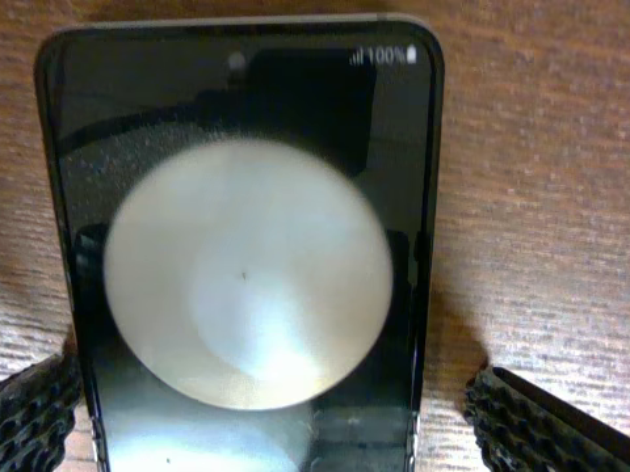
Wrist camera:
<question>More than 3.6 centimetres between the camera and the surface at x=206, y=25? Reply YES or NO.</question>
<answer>YES.</answer>
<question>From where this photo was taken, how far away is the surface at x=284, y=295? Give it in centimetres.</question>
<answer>8.3</answer>
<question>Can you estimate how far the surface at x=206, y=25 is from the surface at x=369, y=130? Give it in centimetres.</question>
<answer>3.4</answer>
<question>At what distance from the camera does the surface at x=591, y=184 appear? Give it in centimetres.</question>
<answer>9.0</answer>
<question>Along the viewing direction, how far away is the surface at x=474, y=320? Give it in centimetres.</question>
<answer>9.6</answer>
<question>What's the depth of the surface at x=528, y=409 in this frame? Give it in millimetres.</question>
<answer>82</answer>
